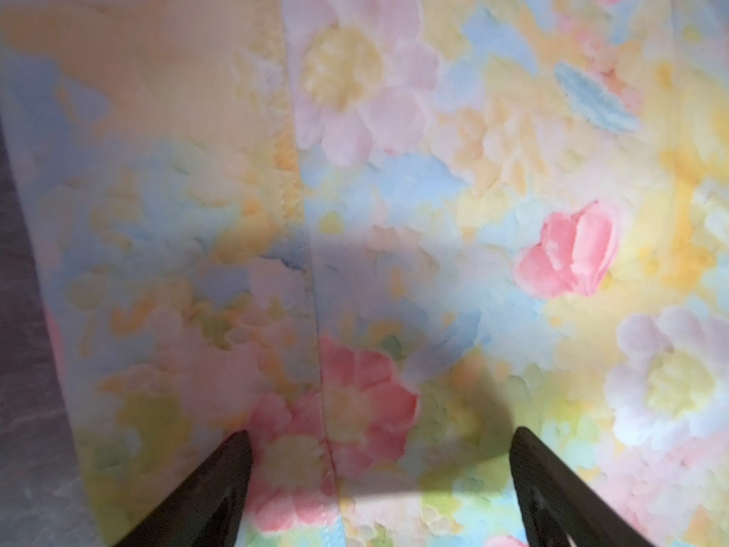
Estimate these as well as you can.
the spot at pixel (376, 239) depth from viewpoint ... 3.5 inches
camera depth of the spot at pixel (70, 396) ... 3.8 inches
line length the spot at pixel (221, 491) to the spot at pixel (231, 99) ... 3.8 inches
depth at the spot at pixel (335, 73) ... 3.3 inches
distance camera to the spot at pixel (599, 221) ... 3.5 inches
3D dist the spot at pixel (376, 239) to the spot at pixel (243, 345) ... 1.9 inches
